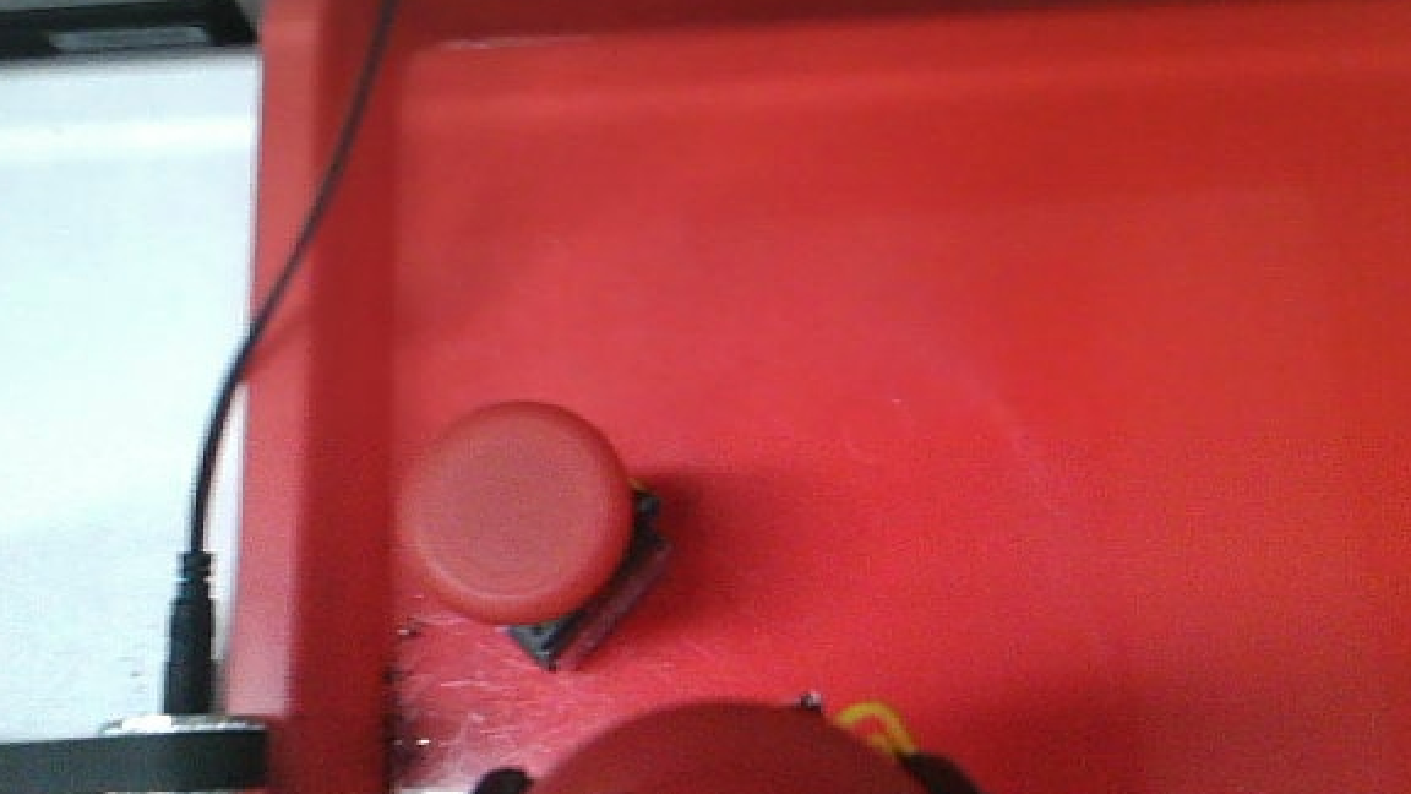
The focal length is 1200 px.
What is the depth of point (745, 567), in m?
0.273
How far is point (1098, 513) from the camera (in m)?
0.274
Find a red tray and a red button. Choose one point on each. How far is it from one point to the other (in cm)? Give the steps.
Red tray: at (1039, 354), depth: about 28.2 cm
Red button: at (515, 508), depth: about 20.0 cm
Difference across the image: about 11.6 cm
Depth difference = 28.2 - 20.0 = 8.2 cm
Total distance = sqrt(difference across the image^2 + depth difference^2) = sqrt(11.6^2 + 8.2^2) = 14.2 cm
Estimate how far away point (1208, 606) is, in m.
0.269
